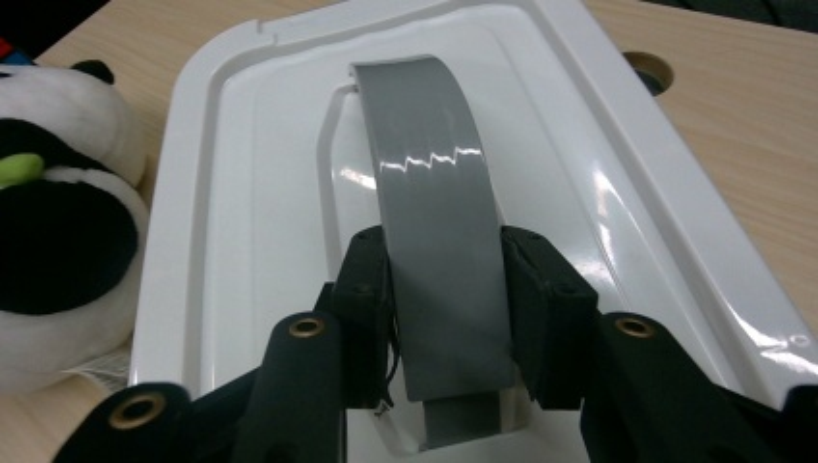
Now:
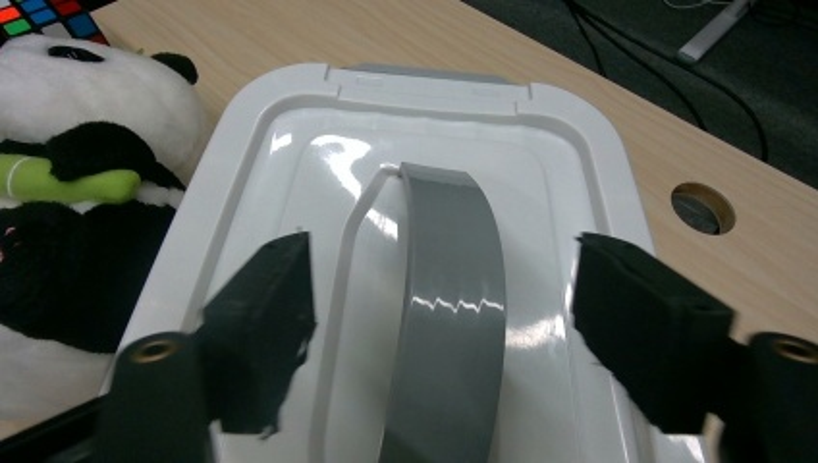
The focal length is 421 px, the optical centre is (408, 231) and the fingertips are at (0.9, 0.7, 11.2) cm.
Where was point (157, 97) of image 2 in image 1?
[65, 96]
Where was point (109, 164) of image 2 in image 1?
[7, 152]
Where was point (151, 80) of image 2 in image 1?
[59, 82]
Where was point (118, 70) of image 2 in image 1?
[25, 79]
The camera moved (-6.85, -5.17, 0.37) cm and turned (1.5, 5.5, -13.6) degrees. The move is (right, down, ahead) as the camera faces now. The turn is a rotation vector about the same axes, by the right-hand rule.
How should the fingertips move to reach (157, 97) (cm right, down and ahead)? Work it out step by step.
Same point in image 1: (65, 96)
Lens distortion: small
Without the rotation = (65, 96) rotated by (-1.5, -5.5, 13.6) degrees = (42, 10)
Parallax in x = 42 − 157 = -115 px
Pixels from centre = 42 − 408 = -366 px
Depth = (focal length × move right − pixels from centre × move ahead) / parallax = (421 × (-6.85) − (-366) × 0.37) / (-115) = (-2883.85 − (-135.42)) / (-115) = -2748.43 / (-115) = 23.9 cm
Right of the camera = (x − centre x) × depth / focal length = (157 − 408) × 23.9 / 421 = -14.2 cm
Down from the camera = (y − centre y) × depth / focal length = (97 − 231) × 23.9 / 421 = -7.6 cm
From the fingertips = (right, down, depth) − fingertips = (-14.2, -7.6, 23.9) − (0.9, 0.7, 11.2) = (-15.1, -8.3, 12.7) cm
Would the fingertips close on that exact spot? no
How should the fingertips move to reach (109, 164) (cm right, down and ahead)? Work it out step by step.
Same point in image 1: (7, 152)
Lens distortion: small
Without the rotation = (7, 152) rotated by (-1.5, -5.5, 13.6) degrees = (-41, 50)
Parallax in x = -41 − 109 = -150 px
Pixels from centre = -41 − 408 = -449 px
Depth = (focal length × move right − pixels from centre × move ahead) / parallax = (421 × (-6.85) − (-449) × 0.37) / (-150) = (-2883.85 − (-166.13)) / (-150) = -2717.72 / (-150) = 18.1 cm
Right of the camera = (x − centre x) × depth / focal length = (109 − 408) × 18.1 / 421 = -12.9 cm
Down from the camera = (y − centre y) × depth / focal length = (164 − 231) × 18.1 / 421 = -2.9 cm
From the fingertips = (right, down, depth) − fingertips = (-12.9, -2.9, 18.1) − (0.9, 0.7, 11.2) = (-13.8, -3.6, 6.9) cm
Would the fingertips close on that exact spot? no
